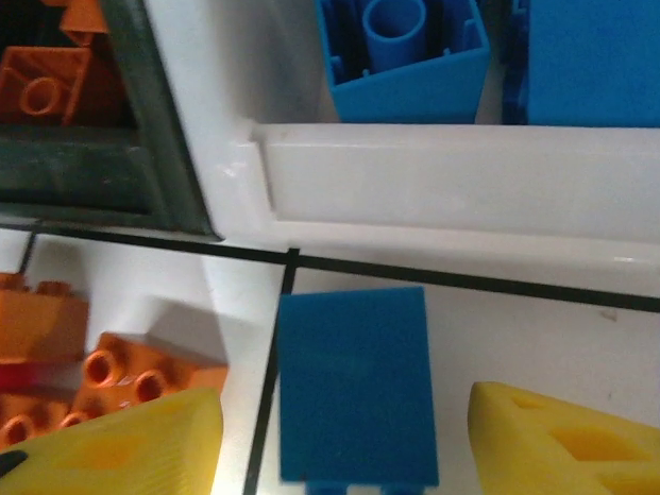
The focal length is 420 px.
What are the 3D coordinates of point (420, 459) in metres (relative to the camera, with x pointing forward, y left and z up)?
(0.078, -0.017, -0.040)

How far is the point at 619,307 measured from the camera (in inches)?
4.12

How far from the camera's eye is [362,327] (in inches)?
3.40

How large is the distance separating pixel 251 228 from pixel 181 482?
0.052m

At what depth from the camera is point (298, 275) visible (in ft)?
0.412

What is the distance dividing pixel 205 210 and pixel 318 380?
4.6 cm

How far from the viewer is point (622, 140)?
71 millimetres

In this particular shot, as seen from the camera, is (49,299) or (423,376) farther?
(49,299)

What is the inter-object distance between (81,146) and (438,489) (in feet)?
0.395

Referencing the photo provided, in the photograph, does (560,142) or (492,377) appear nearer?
(560,142)

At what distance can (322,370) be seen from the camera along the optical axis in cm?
8.6

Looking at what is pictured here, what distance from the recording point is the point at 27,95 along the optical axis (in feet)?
0.437

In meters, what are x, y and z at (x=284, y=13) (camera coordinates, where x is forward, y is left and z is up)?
(0.100, 0.011, 0.056)

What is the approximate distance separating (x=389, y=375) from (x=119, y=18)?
3.23 inches

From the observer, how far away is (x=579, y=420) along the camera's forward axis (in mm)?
70

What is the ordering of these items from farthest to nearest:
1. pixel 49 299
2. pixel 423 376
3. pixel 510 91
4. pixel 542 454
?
pixel 49 299, pixel 510 91, pixel 423 376, pixel 542 454

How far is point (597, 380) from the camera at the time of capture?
10.2cm

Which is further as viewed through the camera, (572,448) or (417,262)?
(417,262)

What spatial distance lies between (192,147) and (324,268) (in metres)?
0.054

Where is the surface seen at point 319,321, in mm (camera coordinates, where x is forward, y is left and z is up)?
(89, 2, -16)

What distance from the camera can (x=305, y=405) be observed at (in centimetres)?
8.6

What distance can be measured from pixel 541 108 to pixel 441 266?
0.157ft

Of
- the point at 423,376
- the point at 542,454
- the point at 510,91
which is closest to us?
the point at 542,454
